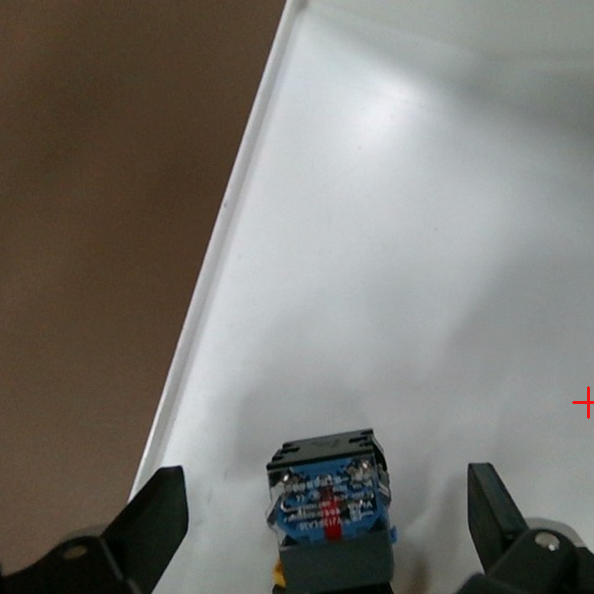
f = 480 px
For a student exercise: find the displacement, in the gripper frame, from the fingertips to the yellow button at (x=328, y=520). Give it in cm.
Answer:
0.1 cm to the right, 0.6 cm down and 1.8 cm back.
